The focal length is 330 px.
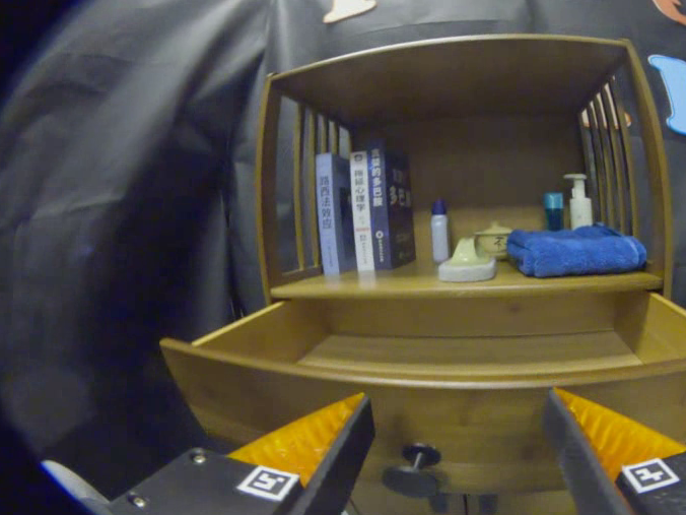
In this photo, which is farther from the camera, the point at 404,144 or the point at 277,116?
the point at 404,144

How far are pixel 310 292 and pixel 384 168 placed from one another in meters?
0.294

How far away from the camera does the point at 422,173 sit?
2.358 feet

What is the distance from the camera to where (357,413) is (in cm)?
12.6

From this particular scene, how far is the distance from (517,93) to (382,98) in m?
0.257

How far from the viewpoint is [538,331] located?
43.5 cm

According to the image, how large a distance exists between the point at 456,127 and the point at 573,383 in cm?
70.3

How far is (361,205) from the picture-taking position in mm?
609

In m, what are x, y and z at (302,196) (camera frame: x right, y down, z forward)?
(-0.074, -0.119, 0.570)

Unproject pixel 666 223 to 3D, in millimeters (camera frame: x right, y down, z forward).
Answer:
(362, -54, 246)

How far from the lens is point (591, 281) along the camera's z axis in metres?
0.309

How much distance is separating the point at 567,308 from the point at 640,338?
138 mm

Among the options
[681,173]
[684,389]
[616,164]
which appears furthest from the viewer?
[681,173]

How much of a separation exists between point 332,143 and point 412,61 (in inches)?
11.40

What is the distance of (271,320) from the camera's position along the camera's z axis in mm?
448

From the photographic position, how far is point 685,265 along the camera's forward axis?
492 millimetres

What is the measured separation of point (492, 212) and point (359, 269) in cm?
32.3

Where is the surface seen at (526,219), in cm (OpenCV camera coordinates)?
(38.7, -9.9, 63.2)

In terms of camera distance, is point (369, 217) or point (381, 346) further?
point (369, 217)

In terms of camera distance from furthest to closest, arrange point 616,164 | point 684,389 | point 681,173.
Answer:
point 681,173
point 616,164
point 684,389

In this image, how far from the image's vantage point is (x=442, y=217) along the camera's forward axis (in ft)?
2.009

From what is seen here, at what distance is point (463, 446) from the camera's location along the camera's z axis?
158 mm

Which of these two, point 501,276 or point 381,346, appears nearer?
point 501,276
